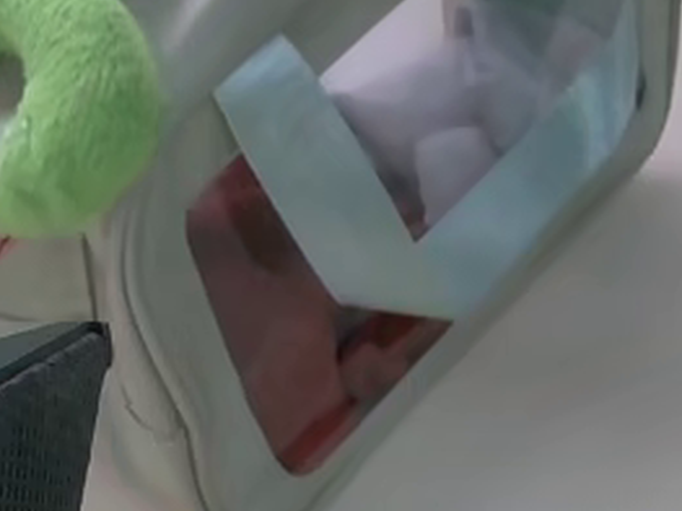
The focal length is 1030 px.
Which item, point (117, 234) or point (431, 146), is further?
point (431, 146)

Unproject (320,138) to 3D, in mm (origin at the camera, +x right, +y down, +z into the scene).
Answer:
(-4, -25, 222)

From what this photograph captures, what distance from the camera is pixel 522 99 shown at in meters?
0.321

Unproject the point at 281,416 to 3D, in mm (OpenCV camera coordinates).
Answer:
(-15, 41, 262)

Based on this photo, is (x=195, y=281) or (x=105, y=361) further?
(x=195, y=281)

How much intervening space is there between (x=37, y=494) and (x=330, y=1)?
163 mm

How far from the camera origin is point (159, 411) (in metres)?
0.231

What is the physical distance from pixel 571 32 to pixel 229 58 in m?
0.157

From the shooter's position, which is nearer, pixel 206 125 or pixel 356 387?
pixel 206 125

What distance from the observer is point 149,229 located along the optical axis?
203 millimetres

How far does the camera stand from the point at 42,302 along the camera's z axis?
21.5 centimetres

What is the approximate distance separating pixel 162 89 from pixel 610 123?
18.6cm

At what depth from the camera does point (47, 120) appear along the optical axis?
0.178m

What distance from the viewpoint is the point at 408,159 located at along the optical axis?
314 millimetres

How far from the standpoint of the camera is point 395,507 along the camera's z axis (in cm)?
29.1

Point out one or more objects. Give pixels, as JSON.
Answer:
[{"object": "fuzzy ring", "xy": [1, 86]}]

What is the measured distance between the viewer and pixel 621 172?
361mm

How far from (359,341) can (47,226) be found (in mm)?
117
